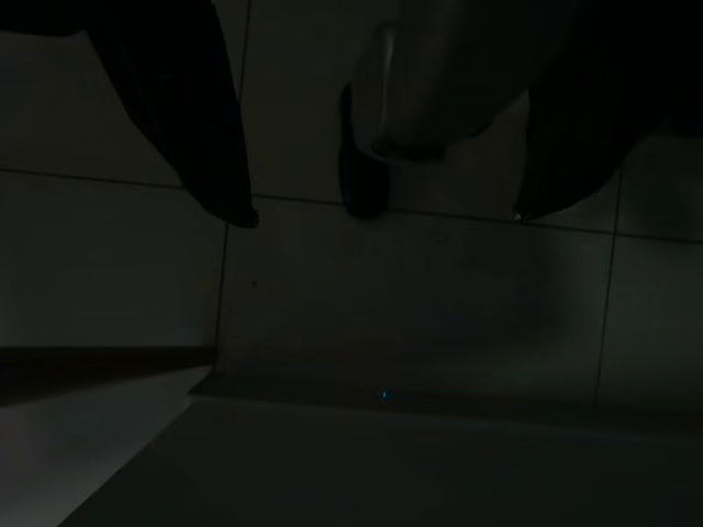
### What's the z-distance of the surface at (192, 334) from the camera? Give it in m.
0.640

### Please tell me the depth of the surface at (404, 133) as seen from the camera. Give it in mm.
309

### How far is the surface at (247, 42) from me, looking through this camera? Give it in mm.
600

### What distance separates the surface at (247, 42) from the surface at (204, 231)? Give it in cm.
27.0

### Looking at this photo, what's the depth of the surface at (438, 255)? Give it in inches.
24.9

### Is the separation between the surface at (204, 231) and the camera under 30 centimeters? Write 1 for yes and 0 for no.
0

